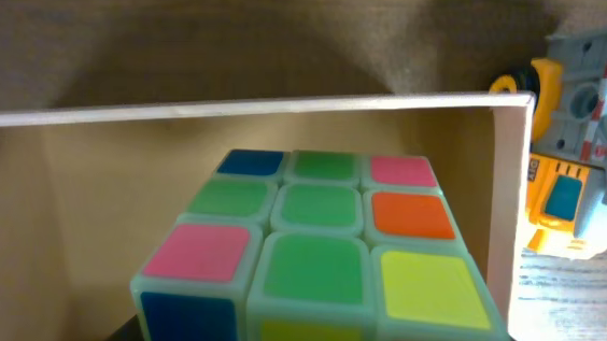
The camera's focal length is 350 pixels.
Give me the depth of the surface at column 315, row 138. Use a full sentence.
The distance between the lens and the surface at column 315, row 138 is 18.3 cm.
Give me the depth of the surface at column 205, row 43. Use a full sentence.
The distance between the lens and the surface at column 205, row 43 is 17.1 cm.
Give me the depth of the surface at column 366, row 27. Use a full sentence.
The distance between the lens and the surface at column 366, row 27 is 17.4 cm.
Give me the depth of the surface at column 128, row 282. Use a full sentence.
The distance between the lens and the surface at column 128, row 282 is 19.6 cm.
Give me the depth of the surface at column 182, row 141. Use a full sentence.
The distance between the lens and the surface at column 182, row 141 is 18.0 cm.
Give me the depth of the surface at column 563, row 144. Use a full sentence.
The distance between the lens and the surface at column 563, row 144 is 14.5 cm.
